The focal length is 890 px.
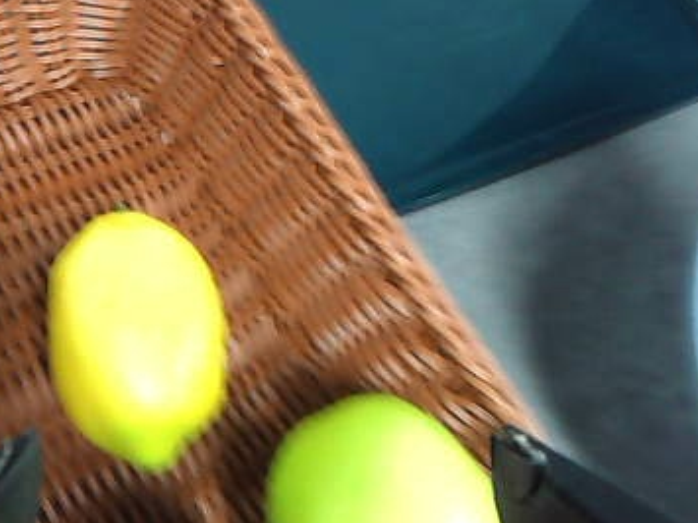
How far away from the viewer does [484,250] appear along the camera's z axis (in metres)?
0.386

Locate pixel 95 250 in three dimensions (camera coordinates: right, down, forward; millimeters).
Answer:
(-77, -3, 266)

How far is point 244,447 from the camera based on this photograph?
309mm

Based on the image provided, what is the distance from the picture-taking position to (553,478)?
0.114 metres

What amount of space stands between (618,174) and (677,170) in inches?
1.31

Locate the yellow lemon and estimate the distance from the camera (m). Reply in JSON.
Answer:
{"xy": [138, 333], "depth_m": 0.258}

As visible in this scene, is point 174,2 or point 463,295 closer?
point 174,2

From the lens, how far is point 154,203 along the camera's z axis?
33.3cm

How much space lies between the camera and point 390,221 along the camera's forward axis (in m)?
0.304

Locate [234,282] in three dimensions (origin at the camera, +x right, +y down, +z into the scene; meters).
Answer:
(-0.043, 0.008, 0.332)

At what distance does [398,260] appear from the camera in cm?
29.7

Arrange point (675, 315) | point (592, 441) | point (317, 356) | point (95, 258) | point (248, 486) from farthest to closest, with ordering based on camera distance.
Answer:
point (675, 315) → point (592, 441) → point (317, 356) → point (248, 486) → point (95, 258)

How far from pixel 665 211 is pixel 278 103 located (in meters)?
0.209

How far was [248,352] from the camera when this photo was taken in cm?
32.3

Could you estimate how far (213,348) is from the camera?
0.270 meters

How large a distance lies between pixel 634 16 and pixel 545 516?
1.329ft

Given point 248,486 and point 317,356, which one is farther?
point 317,356

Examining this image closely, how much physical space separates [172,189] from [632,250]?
20.8cm
